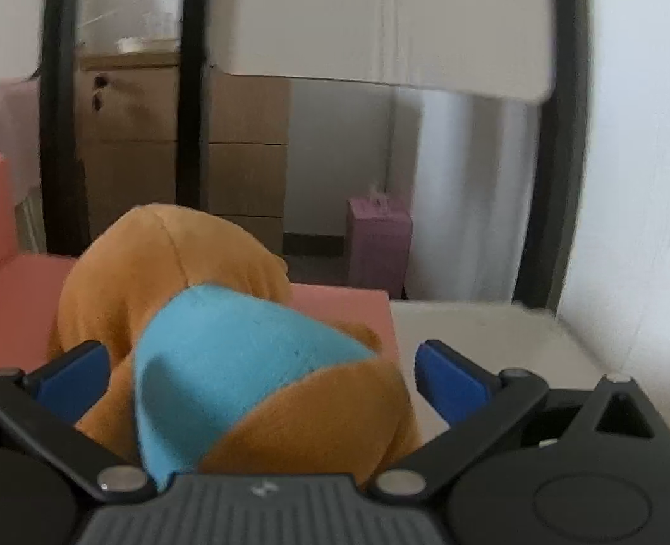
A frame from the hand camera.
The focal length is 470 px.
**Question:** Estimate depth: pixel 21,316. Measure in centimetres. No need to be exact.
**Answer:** 24 centimetres

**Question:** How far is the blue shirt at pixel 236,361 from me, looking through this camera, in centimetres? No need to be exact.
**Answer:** 12 centimetres

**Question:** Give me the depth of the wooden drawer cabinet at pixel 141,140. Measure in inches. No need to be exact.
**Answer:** 30 inches

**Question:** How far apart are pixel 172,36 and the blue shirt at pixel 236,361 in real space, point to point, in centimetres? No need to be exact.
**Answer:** 118 centimetres

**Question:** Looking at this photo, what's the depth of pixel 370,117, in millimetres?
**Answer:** 1203 millimetres

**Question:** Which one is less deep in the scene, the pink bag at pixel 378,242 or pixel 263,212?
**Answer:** pixel 263,212

